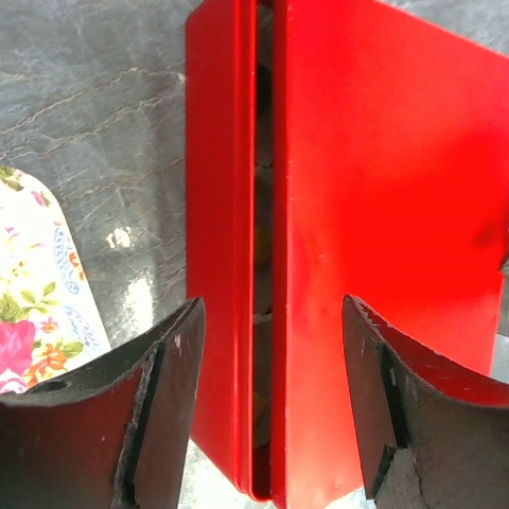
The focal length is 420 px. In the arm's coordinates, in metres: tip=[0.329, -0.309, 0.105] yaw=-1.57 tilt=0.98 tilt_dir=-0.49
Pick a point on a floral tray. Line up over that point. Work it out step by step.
Floral tray: pixel (18, 322)
Spot straight below the gripper: (218, 293)
Error right in the picture ≈ -0.074 m
Error up in the picture ≈ -0.012 m
Picture right, in the arm's axes = (cos(yaw), sin(yaw)) = (cos(-1.57), sin(-1.57)) = (0.001, -1.000)
Picture up, in the arm's axes = (-sin(yaw), cos(yaw)) = (1.000, 0.001)
Move = error right × picture right + error up × picture up = -0.074 × (0.001, -1.000) + (-0.012) × (1.000, 0.001) = (-0.012, 0.074) m
Goal = tip + move = (0.329, -0.309) + (-0.012, 0.074) = (0.317, -0.235) m
Length of the move = √((-0.012)² + 0.074²) = 0.075 m
Lined up before the move (within 0.02 m)? 0.075 ≥ 0.02, so no
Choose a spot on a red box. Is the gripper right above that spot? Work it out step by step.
Red box: pixel (400, 113)
Spot straight below the gripper: (218, 293)
Error right in the picture ≈ 0.092 m
Error up in the picture ≈ 0.087 m
Picture right, in the arm's axes = (cos(yaw), sin(yaw)) = (cos(-1.57), sin(-1.57)) = (0.001, -1.000)
Picture up, in the arm's axes = (-sin(yaw), cos(yaw)) = (1.000, 0.001)
Move = error right × picture right + error up × picture up = 0.092 × (0.001, -1.000) + 0.087 × (1.000, 0.001) = (0.087, -0.092) m
Goal = tip + move = (0.329, -0.309) + (0.087, -0.092) = (0.416, -0.401) m
Length of the move = √(0.087² + (-0.092)²) = 0.127 m
Lined up (within 0.02 m)? 0.127 ≥ 0.02, so no
